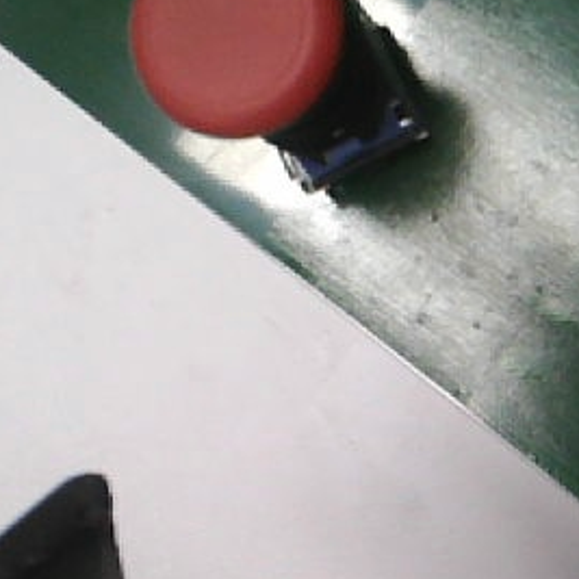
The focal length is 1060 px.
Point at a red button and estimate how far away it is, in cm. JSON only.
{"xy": [241, 5], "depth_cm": 15.3}
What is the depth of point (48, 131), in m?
0.33
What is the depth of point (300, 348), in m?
0.32
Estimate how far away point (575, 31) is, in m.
0.23
